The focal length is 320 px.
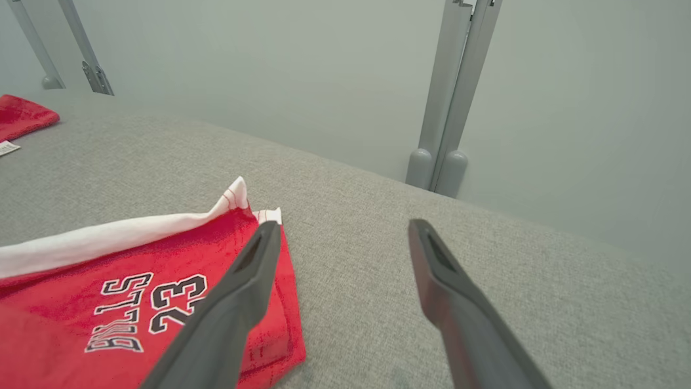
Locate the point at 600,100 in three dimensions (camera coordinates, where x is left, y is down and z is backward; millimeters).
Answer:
(-329, -122, -426)

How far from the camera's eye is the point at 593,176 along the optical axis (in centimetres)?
48.0

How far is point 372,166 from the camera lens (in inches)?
25.26

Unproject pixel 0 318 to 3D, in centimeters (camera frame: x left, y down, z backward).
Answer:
(16.6, 6.0, -14.1)

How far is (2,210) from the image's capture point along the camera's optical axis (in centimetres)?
24.6

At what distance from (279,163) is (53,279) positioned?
198 mm

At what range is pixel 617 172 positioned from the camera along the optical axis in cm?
46.3

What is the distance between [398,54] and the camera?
0.51m

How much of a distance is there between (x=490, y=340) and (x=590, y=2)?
0.48m

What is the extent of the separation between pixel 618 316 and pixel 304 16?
0.56 m

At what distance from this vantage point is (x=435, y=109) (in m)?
0.53

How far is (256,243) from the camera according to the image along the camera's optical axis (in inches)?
3.75

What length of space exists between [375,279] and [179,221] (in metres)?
0.13

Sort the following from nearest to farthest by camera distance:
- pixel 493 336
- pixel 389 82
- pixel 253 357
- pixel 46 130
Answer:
pixel 493 336 → pixel 253 357 → pixel 46 130 → pixel 389 82

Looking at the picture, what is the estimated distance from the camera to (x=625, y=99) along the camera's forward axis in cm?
41.3

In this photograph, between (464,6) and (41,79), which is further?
(41,79)

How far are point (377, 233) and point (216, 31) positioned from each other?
59.4cm

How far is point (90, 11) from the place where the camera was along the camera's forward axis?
77.6cm

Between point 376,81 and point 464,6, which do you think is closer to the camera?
point 464,6

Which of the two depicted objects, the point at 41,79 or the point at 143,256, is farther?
the point at 41,79

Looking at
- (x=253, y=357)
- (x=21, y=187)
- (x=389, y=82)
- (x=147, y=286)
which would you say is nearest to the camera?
(x=253, y=357)

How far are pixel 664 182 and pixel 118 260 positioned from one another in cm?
62.7

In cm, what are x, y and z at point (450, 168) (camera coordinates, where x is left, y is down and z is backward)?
(-18.2, -4.5, -57.0)
